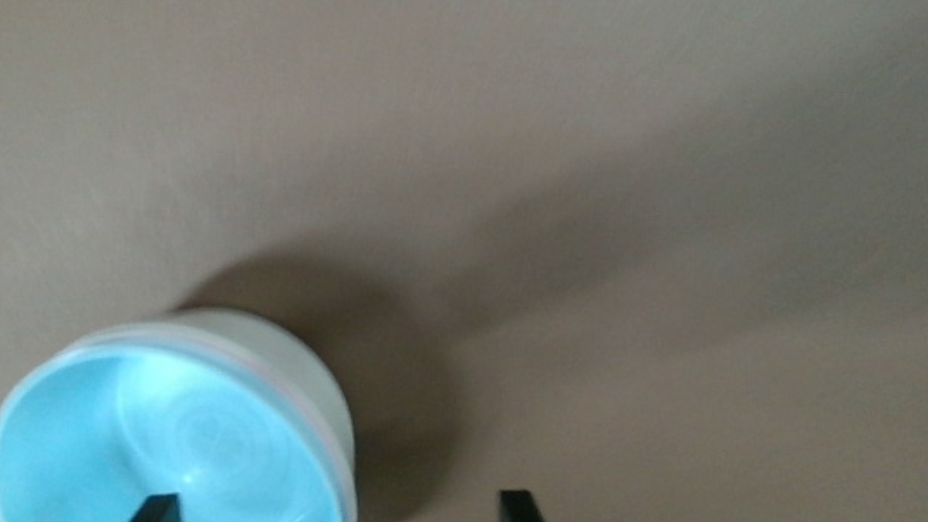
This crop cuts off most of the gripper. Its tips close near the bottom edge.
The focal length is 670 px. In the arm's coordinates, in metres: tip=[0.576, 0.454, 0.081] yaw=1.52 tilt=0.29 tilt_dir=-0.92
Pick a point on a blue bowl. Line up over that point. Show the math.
Blue bowl: pixel (232, 458)
Going straight down, the gripper lands at: (405, 362)
Gap right in the image ≈ -0.065 m
Gap up in the image ≈ -0.039 m
Image right, in the arm's axes = (cos(yaw), sin(yaw)) = (cos(1.52), sin(1.52)) = (0.051, 0.999)
Image up, in the arm's axes = (-sin(yaw), cos(yaw)) = (-0.999, 0.051)
Move = gap right * image right + gap up * image up = -0.065 * (0.051, 0.999) + (-0.039) * (-0.999, 0.051) = (0.036, -0.067) m
Goal = tip + move = (0.576, 0.454) + (0.036, -0.067) = (0.612, 0.387) m
Distance to move = sqrt(0.036^2 + (-0.067)^2) = 0.076 m
Already lined up (within 0.02 m)? 0.076 >= 0.02, so no
